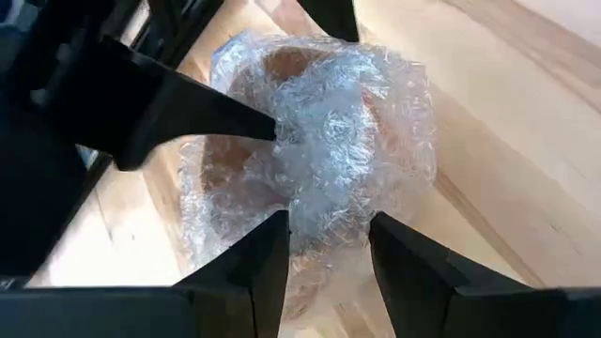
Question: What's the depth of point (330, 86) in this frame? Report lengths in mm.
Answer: 121 mm.

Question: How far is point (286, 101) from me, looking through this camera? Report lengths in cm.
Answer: 13.1 cm.

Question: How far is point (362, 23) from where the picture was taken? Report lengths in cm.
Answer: 22.6 cm.

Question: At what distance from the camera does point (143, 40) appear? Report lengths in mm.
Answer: 357 mm.

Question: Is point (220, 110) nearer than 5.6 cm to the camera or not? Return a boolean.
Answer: False

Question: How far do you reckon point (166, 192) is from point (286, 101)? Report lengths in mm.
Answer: 237 mm.

